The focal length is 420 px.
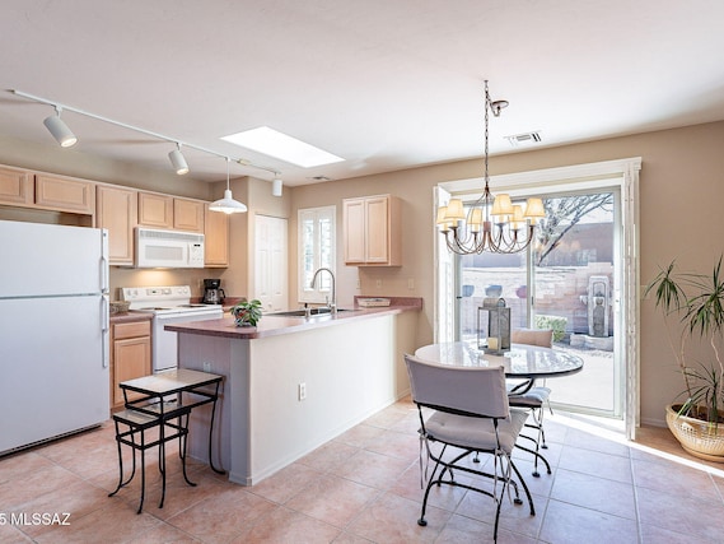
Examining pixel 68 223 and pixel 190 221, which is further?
pixel 190 221

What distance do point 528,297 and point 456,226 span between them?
6.08ft

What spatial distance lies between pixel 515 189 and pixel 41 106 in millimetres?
4037

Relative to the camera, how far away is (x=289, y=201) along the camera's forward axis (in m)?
5.71

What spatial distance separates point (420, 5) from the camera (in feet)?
6.22

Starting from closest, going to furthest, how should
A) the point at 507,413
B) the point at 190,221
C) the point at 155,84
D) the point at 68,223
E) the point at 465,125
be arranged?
the point at 507,413 < the point at 155,84 < the point at 465,125 < the point at 68,223 < the point at 190,221

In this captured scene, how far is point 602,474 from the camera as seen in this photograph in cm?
272

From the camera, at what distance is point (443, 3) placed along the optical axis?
6.15ft

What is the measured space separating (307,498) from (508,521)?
112 cm

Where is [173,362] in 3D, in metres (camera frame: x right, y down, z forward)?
(-1.96, 0.94, 4.38)

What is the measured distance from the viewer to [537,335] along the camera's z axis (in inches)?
135

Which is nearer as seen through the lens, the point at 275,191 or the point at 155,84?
the point at 155,84

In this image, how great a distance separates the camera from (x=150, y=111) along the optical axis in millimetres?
3105

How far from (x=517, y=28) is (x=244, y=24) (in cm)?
134

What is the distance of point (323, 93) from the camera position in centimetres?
282

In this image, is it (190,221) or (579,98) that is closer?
(579,98)

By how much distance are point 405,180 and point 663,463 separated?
3.42m

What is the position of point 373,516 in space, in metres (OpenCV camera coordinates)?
(0.06, 1.32, 2.27)

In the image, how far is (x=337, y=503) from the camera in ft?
7.85

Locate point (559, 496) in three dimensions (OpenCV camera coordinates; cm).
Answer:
(116, 132, 245)

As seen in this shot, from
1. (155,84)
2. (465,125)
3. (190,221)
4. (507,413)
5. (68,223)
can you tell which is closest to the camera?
(507,413)

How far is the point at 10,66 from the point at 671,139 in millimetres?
4678

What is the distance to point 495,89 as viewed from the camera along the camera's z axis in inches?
108
